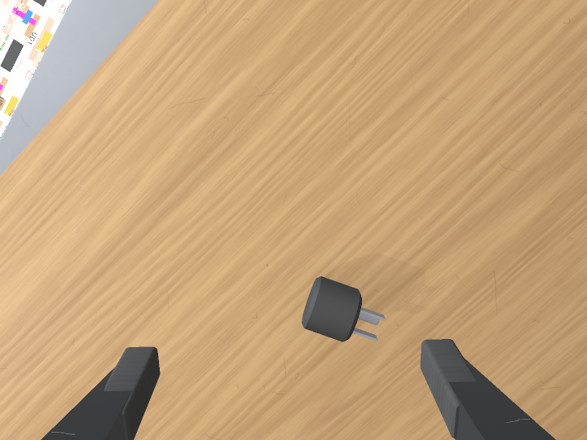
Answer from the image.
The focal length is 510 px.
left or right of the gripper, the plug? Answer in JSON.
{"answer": "right"}
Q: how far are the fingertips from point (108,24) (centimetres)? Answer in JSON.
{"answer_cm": 25}
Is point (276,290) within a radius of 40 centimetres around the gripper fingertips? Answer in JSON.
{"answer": true}
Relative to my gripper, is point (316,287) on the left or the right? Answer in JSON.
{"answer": "right"}
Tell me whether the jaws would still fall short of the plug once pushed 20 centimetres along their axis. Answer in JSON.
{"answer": false}
